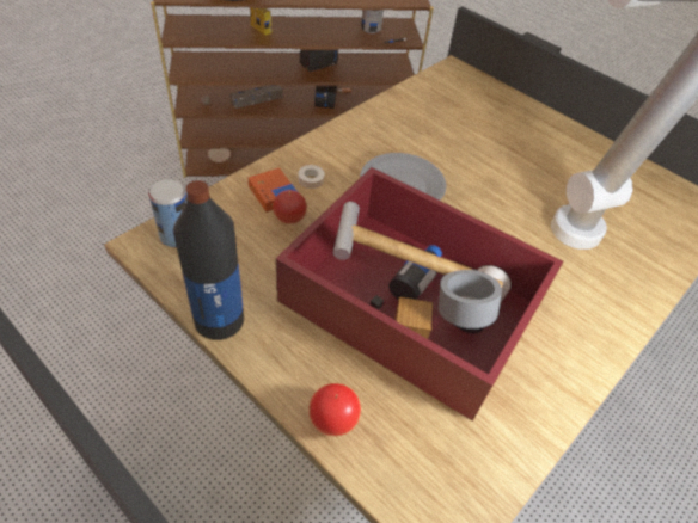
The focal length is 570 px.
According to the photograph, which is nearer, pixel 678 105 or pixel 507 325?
pixel 678 105

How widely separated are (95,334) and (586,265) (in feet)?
4.63

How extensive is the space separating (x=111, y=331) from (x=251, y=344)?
3.196 feet

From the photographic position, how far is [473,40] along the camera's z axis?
1584 millimetres

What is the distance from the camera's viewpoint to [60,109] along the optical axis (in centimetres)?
247.0

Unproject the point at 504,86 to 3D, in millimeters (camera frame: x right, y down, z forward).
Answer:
(425, -477, 1578)

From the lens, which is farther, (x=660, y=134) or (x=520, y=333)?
(x=660, y=134)

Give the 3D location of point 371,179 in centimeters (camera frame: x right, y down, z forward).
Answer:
(4.3, -16.0, 112.5)

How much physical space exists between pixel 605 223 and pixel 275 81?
123.8 cm

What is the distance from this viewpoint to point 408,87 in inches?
60.53

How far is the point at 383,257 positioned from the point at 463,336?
0.737ft

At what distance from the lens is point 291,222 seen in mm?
1151

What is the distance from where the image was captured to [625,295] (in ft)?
3.68

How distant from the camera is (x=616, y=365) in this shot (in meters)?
1.01

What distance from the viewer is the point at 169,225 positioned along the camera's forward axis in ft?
3.48

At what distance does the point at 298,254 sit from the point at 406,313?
0.699 feet

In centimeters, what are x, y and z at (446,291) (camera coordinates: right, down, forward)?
(15.7, 4.9, 92.8)

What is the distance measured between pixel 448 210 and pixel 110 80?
2150 millimetres

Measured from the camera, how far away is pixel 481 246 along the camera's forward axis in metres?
1.08

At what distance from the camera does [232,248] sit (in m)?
0.85
